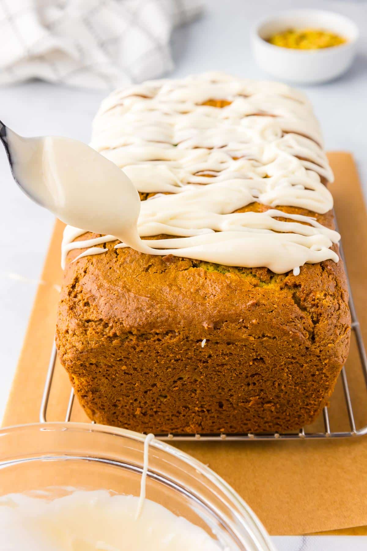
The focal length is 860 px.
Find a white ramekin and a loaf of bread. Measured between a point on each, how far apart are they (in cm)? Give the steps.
White ramekin: pixel (304, 58), depth ≈ 60.3 cm
Loaf of bread: pixel (194, 302), depth ≈ 36.4 cm
Offset across the image ≈ 18.2 cm
Depth offset = 60.3 − 36.4 = 23.9 cm
Total distance = √(offset across the image² + depth offset²) = √(18.2² + 23.9²) = 30.0 cm
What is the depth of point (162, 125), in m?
0.441
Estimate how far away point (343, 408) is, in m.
0.416
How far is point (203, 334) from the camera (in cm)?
36.2
